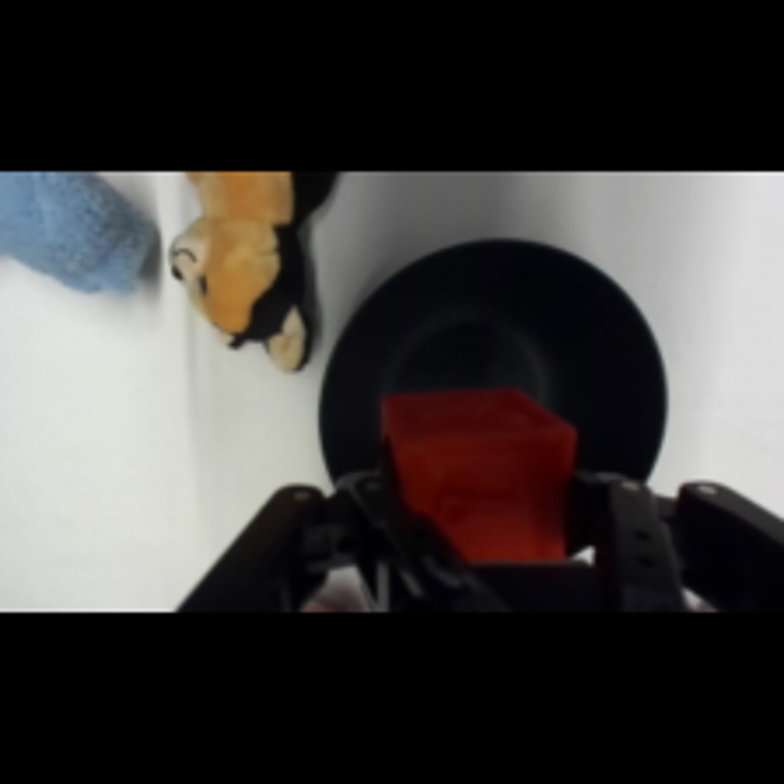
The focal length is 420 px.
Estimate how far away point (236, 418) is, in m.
0.28
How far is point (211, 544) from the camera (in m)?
0.29
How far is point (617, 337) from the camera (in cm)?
22.0
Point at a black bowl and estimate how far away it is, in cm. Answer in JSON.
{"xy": [544, 323], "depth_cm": 25.1}
